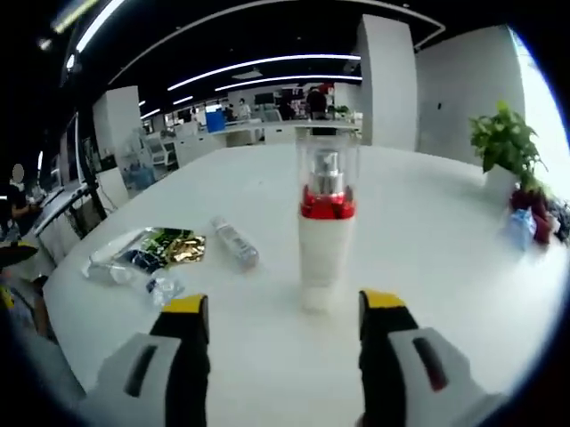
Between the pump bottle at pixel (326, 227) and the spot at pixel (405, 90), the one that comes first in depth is the pump bottle at pixel (326, 227).
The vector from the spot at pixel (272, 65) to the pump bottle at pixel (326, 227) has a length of 6.04 m.
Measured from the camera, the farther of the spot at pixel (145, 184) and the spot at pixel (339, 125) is the spot at pixel (145, 184).
